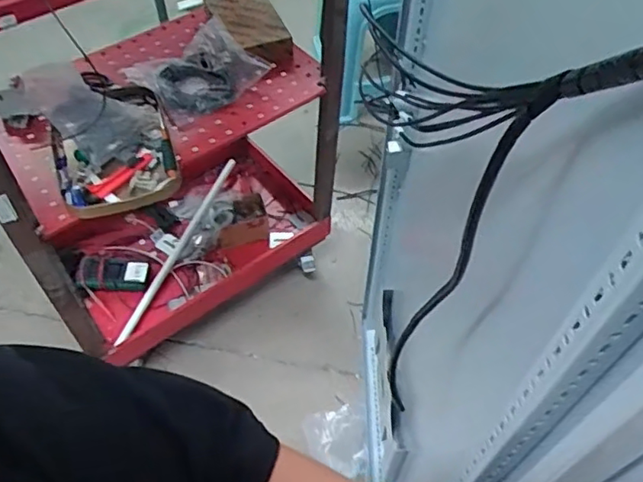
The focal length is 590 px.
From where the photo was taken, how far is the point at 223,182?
1.609m

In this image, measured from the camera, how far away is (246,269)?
1.432 meters

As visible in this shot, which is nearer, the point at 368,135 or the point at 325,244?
the point at 325,244

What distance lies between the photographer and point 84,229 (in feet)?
4.775

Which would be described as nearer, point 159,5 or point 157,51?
point 157,51

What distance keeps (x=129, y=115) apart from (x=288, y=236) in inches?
22.66

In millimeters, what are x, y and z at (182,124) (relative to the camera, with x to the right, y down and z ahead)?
(-257, -216, 1095)

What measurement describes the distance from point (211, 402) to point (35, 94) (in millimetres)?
989

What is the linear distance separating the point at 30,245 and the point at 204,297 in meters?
0.459

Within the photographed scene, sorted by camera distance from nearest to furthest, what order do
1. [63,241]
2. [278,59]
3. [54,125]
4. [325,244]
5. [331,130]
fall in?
[54,125]
[278,59]
[331,130]
[63,241]
[325,244]

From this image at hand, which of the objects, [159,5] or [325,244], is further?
[325,244]

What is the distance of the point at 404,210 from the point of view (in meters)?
0.935

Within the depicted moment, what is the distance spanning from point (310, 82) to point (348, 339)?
65.8 centimetres

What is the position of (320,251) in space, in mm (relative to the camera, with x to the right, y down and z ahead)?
(-2, 28, 1625)

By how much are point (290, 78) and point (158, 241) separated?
56.8cm

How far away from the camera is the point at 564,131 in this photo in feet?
1.025

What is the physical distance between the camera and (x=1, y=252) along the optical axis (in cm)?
166.1

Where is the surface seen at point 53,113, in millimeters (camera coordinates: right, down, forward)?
(-482, -229, 1061)

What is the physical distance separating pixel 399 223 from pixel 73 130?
60.2cm

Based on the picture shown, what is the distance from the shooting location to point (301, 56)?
48.21 inches

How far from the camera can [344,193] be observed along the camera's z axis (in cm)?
172.8

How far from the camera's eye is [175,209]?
153.6cm

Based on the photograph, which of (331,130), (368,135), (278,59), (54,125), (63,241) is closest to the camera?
(54,125)
